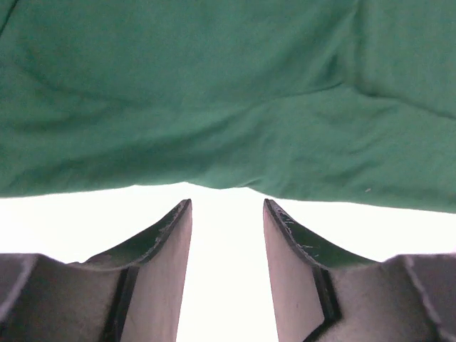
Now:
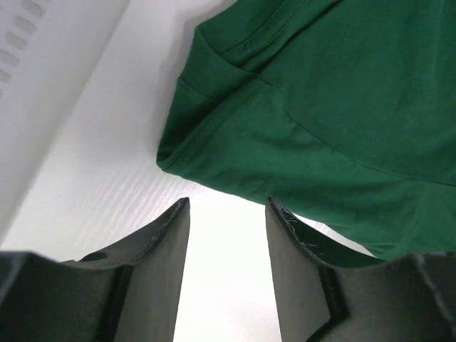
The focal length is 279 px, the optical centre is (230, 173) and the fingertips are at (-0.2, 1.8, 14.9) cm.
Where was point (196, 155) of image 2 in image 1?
out of view
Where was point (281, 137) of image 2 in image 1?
[65, 116]
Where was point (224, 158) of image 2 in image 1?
[11, 162]
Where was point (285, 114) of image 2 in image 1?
[55, 90]
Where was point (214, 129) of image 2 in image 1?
out of view
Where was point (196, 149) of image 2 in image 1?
out of view
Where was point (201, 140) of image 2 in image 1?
out of view
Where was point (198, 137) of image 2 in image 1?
out of view
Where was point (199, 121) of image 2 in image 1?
out of view
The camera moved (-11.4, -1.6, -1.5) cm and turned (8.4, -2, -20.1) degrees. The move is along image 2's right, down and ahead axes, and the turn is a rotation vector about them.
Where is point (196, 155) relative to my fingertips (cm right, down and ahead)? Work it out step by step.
Same point in image 1: out of view, so can't triangulate
Depth by eye ~ 16.8 cm
Right of the camera = (x - centre x) * depth / focal length = (196 - 230) * 16.8 / 279 = -2.0 cm
Down from the camera = (y - centre y) * depth / focal length = (155 - 173) * 16.8 / 279 = -1.1 cm
From the fingertips = (right, down, depth) - fingertips = (-2.0, -1.1, 16.8) - (-0.2, 1.8, 14.9) = (-1.8, -2.9, 1.9) cm
Between the fingers? no
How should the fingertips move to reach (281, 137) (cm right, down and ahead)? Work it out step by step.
Same point in image 1: (65, 116)
Lens distortion: small
Corrected for the turn = (65, 116) rotated by (-8.4, 2, 20.1) degrees = (104, 109)
Parallax in x = 104 - 281 = -177 px
Pixels from centre = 104 - 230 = -126 px
Depth = (focal length * move right - pixels from centre * move ahead) / parallax = (279 * (-11.4) - (-126) * (-1.5)) / (-177) = (-3180.6 - 189) / (-177) = -3369.6 / (-177) = 19.0 cm
Right of the camera = (x - centre x) * depth / focal length = (281 - 230) * 19.0 / 279 = 3.5 cm
Down from the camera = (y - centre y) * depth / focal length = (137 - 173) * 19.0 / 279 = -2.5 cm
From the fingertips = (right, down, depth) - fingertips = (3.5, -2.5, 19.0) - (-0.2, 1.8, 14.9) = (3.7, -4.3, 4.1) cm
Between the fingers? no
